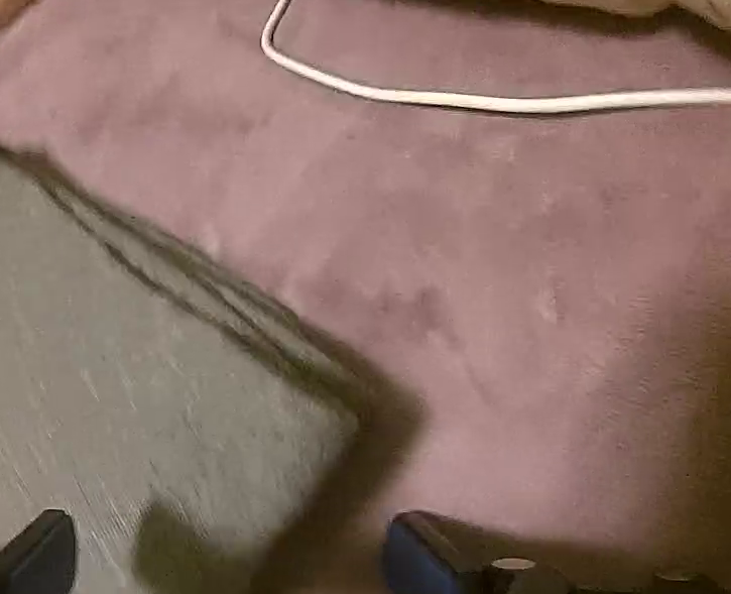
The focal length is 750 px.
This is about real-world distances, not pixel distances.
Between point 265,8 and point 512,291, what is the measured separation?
6.61 inches

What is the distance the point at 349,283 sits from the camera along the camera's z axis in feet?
0.603

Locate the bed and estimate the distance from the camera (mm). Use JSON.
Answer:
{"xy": [572, 314], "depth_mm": 148}

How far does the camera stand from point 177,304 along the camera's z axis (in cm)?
20.1

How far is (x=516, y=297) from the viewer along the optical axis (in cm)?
15.7

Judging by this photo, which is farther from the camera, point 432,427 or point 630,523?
point 432,427

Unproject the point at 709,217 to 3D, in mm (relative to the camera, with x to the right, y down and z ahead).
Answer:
(72, -17, 143)

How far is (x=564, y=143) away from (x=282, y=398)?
0.292ft

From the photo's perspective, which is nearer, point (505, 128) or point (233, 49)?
point (505, 128)

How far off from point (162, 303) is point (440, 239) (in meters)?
0.081

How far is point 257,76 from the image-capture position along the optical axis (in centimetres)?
24.8

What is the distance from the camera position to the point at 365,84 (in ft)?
0.703

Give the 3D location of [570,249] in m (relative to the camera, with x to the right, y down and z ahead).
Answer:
(0.044, -0.010, 0.155)

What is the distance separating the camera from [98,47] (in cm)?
34.0

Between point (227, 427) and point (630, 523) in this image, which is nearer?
point (630, 523)

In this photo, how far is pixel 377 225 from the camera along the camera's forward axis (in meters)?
0.187

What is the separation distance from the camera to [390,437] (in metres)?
0.159

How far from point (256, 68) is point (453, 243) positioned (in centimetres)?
11.8
